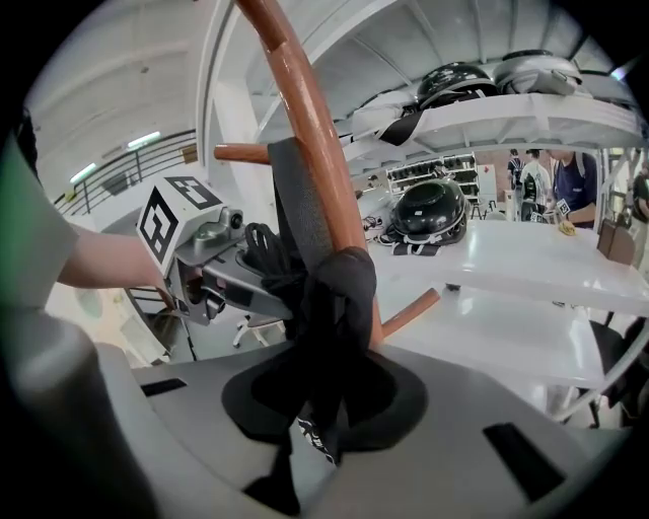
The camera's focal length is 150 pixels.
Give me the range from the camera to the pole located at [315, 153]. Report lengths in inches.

4.2

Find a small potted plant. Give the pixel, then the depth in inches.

Small potted plant not found.

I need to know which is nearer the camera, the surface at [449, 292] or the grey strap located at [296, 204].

grey strap located at [296, 204]

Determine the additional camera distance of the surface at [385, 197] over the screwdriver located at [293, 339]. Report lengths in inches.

Not visible.

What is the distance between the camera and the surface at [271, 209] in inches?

45.6

